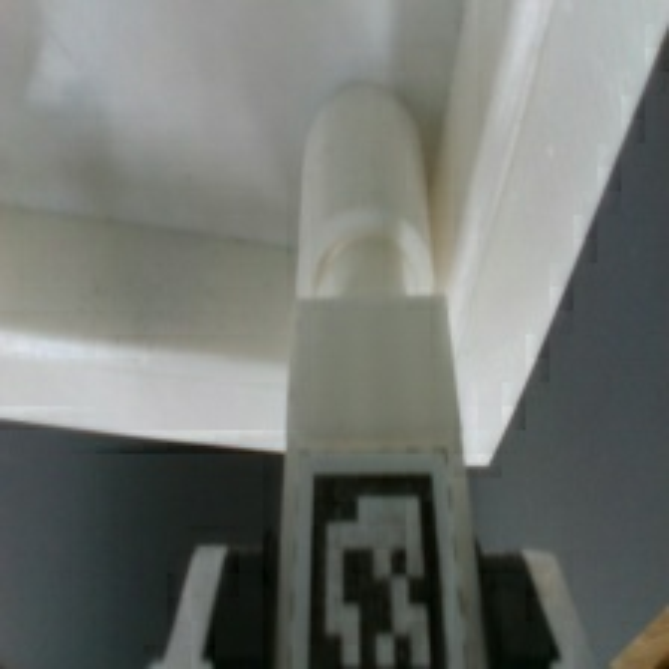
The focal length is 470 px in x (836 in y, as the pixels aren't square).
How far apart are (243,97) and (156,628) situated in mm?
254

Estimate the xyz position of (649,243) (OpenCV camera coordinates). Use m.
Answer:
(0.096, -0.015, 0.146)

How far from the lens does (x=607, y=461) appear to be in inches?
7.99

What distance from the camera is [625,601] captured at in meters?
0.271

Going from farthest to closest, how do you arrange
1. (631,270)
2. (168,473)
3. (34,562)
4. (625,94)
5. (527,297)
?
(34,562) > (168,473) > (631,270) > (527,297) > (625,94)

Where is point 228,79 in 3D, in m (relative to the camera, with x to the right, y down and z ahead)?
(-0.028, -0.035, 0.119)

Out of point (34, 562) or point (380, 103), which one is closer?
point (380, 103)

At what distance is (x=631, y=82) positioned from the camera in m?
0.087

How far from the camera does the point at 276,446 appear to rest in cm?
14.7

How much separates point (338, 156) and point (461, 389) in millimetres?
52

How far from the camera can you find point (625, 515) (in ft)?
0.735

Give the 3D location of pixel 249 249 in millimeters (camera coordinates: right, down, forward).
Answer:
(-27, -13, 141)

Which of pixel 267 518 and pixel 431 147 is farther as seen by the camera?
pixel 267 518

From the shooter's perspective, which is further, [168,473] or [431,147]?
[168,473]

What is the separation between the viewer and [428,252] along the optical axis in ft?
0.353

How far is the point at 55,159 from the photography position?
131mm

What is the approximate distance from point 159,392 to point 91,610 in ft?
0.688

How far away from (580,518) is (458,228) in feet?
0.534

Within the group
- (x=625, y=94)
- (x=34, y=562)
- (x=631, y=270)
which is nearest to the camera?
(x=625, y=94)

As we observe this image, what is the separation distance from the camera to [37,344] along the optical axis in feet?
0.416

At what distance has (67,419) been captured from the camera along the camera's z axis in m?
0.143
